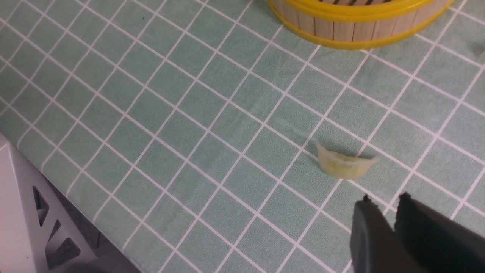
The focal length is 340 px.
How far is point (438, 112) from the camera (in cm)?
32.6
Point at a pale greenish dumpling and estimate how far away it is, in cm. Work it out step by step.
Pixel: (343, 165)
Edge pixels: (311, 155), (368, 170)
Size in pixels = sqrt((368 - 311)^2 + (170 - 155)^2) = 59 px
Actual size: about 5.6 cm
Distance = focal length * actual size / size in pixels = 340 * 5.6 / 59 = 32.3 cm
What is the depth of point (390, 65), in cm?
34.5
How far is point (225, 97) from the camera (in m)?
0.38
